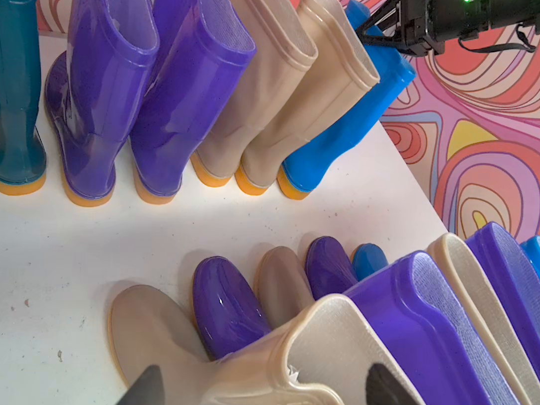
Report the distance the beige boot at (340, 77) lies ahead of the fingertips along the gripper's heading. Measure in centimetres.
It's 34.6 cm.
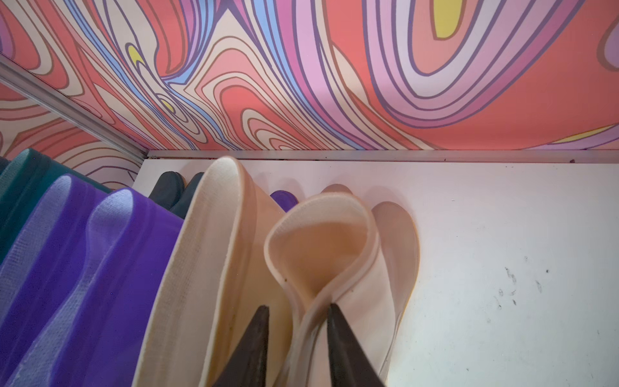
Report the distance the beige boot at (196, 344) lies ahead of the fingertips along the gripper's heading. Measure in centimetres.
It's 1.4 cm.
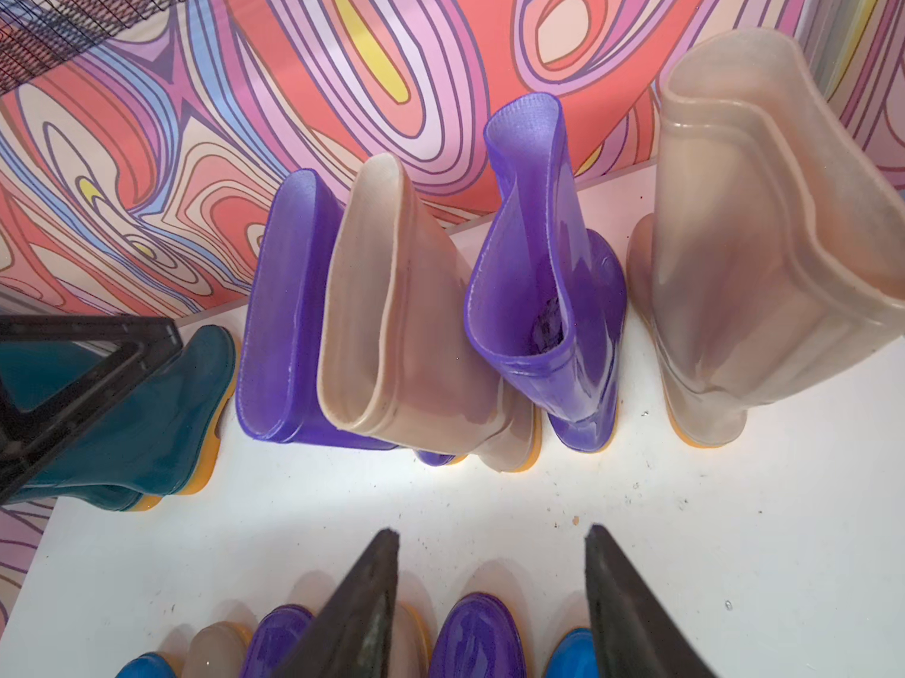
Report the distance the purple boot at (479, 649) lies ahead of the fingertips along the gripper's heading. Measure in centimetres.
It's 11.0 cm.
